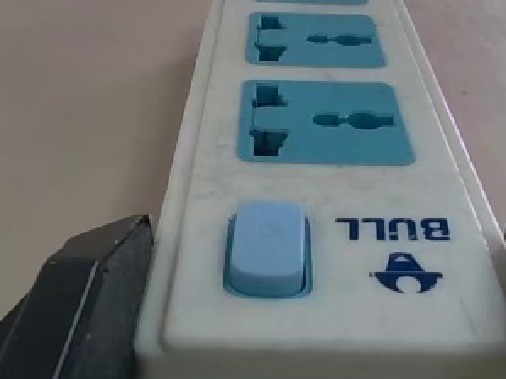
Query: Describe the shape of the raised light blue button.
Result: It is a rectangle with rounded corners.
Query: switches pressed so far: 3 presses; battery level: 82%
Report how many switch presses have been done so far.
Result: 3 presses
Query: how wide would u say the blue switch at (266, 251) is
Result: Something like 1.2 cm.
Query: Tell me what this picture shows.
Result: A white BULL power strip with blue sockets and a blue switch lies on a plain, pale brownish surface, with a dark gripper finger at the lower left.
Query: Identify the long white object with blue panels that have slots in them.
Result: It is a power strip.
